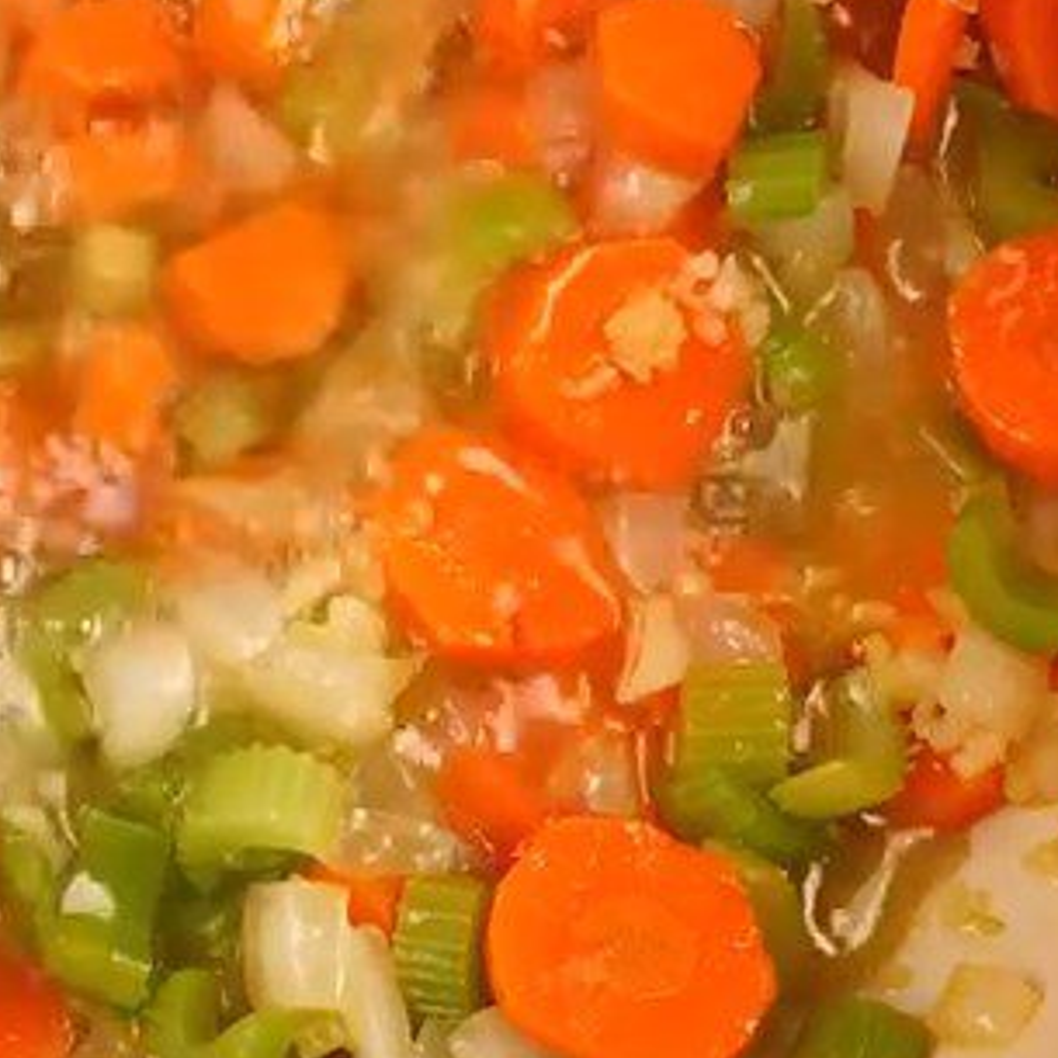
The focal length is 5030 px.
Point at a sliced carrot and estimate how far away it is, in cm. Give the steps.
Location: (629, 952)
Edge pixels: (511, 865), (751, 1038)
Span in the image = √((751 - 511)² + (1038 - 865)²) = 296 px
Actual span ≈ 2.8 cm
Depth = focal length × actual span / span in the image = 5030 × 2.8 / 296 = 47.6 cm
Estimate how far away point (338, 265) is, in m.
0.508
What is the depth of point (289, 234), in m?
0.507
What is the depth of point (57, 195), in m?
0.514
